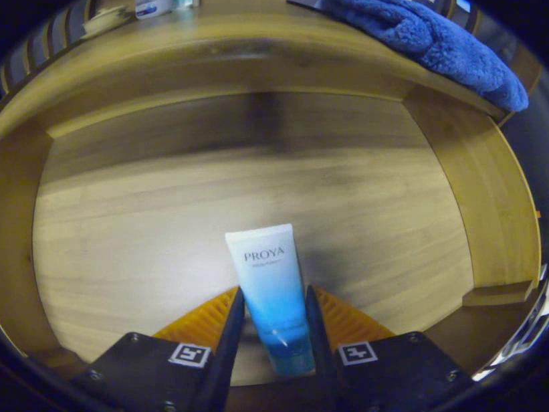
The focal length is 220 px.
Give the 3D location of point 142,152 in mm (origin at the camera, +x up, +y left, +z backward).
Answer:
(62, 133, -185)

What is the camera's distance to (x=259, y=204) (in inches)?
7.10

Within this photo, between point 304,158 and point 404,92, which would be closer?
point 304,158

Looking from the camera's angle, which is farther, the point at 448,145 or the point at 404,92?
the point at 404,92

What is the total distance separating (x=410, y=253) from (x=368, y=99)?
21.6cm

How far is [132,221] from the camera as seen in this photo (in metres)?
0.17

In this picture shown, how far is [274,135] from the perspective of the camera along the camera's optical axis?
0.20 m

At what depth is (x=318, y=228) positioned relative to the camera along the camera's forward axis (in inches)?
6.97

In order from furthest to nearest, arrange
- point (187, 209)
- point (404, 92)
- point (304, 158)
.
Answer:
point (404, 92)
point (304, 158)
point (187, 209)

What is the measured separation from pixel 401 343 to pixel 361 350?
18 millimetres

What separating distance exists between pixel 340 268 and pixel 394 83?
0.846 ft

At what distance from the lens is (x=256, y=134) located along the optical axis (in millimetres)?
201

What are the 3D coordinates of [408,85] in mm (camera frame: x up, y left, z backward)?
(182, -173, -201)

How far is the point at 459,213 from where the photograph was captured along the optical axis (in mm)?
188

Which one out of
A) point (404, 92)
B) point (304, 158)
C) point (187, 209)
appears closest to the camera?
point (187, 209)

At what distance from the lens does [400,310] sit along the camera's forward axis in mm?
156

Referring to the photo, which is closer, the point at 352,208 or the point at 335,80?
the point at 352,208

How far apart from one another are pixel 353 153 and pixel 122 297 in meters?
0.27

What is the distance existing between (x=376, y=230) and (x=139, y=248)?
208mm

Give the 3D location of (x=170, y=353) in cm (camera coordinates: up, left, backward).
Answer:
(-6.7, 4.2, -6.0)

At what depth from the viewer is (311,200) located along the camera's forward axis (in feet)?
0.60

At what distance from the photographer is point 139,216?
0.546 feet

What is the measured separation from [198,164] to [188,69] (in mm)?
113
